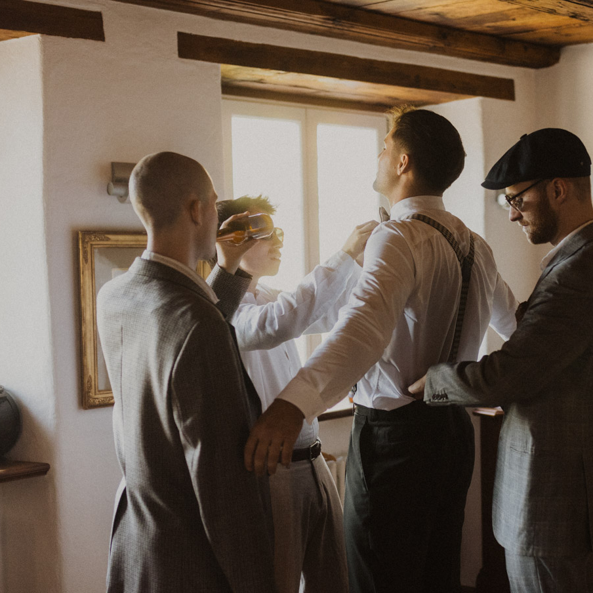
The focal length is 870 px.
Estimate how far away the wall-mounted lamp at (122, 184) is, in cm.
291.6
